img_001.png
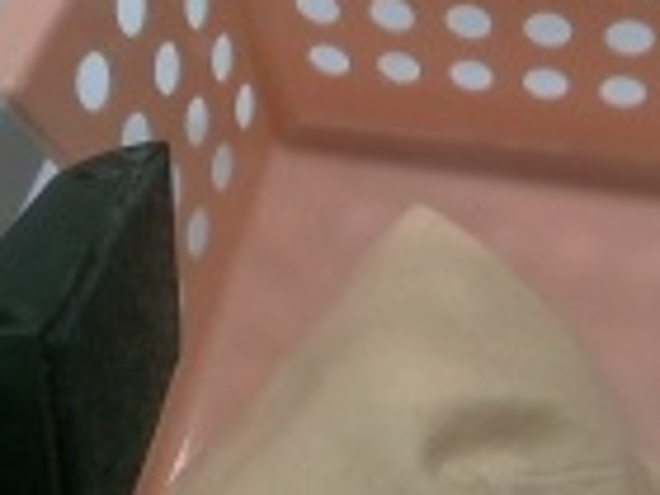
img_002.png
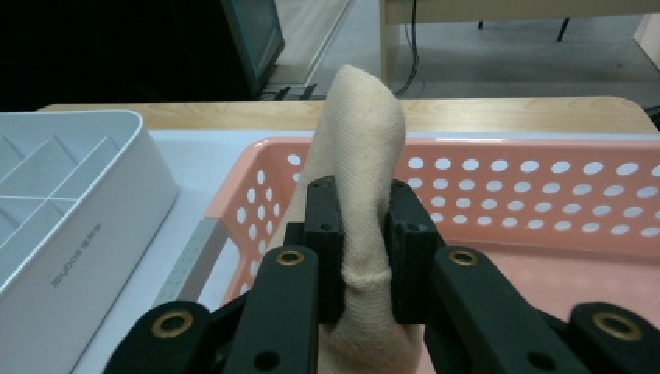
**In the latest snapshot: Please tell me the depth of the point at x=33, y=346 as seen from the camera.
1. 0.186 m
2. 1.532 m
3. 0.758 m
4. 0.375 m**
1.

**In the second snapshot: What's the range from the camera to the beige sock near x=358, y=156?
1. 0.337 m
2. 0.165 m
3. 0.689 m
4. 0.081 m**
4.

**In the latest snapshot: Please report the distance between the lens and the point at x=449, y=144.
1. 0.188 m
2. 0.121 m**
1.

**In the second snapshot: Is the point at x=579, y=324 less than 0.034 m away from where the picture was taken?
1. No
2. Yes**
1.

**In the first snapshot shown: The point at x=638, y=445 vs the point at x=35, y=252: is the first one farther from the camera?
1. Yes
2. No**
1.

